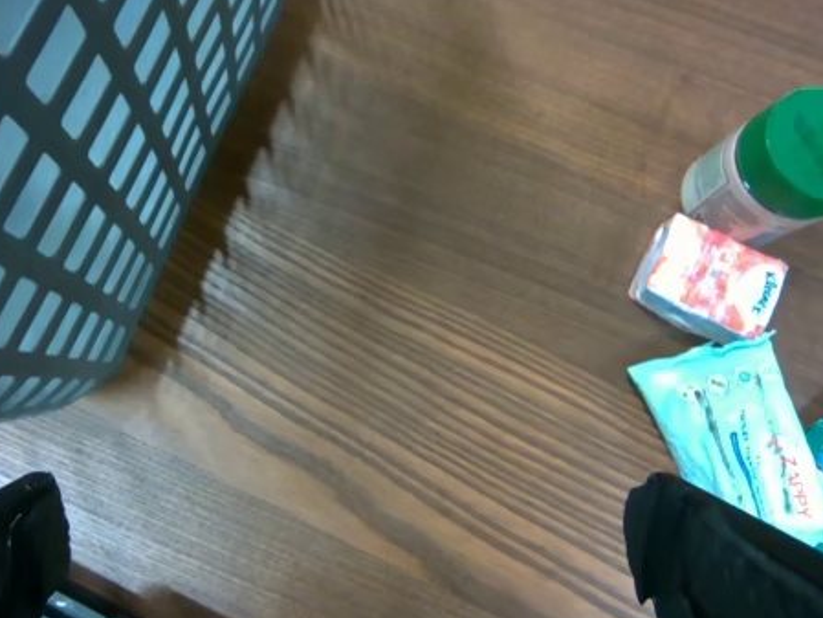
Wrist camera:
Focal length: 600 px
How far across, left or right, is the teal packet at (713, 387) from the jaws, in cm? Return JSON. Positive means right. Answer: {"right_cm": 20.1}
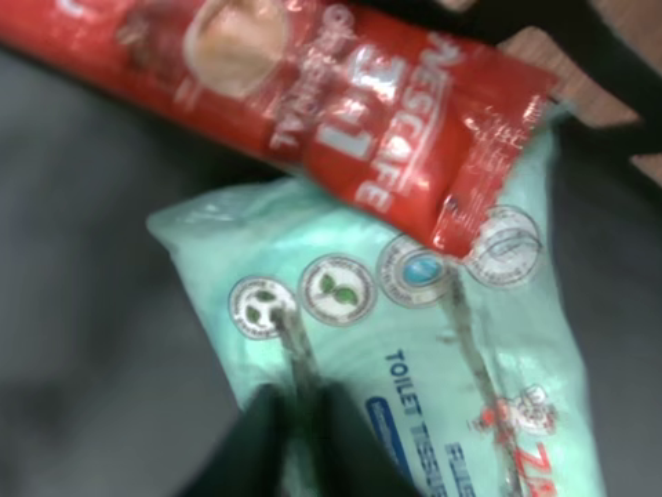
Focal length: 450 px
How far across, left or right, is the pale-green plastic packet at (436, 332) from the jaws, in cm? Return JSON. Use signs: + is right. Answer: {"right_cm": 2.5}
